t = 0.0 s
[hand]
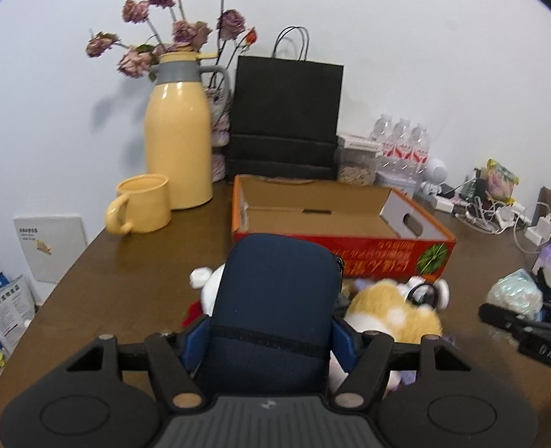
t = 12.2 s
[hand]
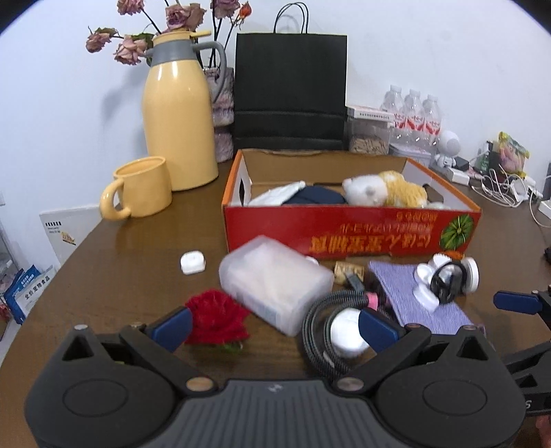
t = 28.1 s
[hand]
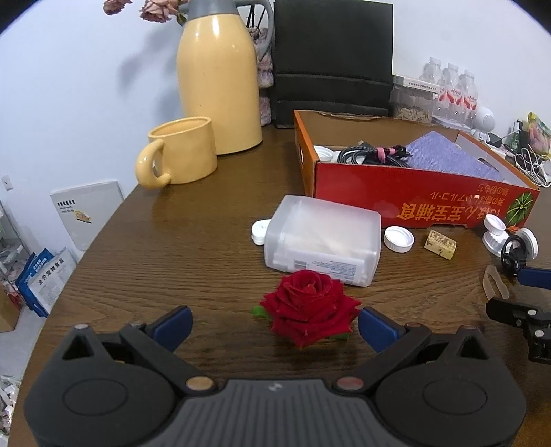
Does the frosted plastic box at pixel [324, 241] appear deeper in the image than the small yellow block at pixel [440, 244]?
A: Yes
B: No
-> B
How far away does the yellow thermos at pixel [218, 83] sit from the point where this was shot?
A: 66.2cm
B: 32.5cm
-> B
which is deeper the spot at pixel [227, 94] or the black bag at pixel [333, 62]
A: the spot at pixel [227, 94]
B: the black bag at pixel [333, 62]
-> B
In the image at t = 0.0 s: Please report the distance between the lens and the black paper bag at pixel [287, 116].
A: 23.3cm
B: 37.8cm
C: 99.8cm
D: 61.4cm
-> D
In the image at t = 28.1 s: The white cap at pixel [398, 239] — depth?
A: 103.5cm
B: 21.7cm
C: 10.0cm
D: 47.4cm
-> B
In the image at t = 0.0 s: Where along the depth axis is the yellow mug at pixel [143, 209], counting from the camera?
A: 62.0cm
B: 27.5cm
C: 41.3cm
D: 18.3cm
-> C
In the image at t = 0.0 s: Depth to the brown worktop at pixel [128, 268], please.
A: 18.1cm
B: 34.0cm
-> B
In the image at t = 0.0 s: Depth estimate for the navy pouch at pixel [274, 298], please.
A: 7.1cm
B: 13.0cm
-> B
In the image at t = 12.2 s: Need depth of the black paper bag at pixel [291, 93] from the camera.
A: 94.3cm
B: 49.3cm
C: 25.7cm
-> B
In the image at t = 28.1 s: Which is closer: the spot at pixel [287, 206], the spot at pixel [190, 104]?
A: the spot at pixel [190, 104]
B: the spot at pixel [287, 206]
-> B
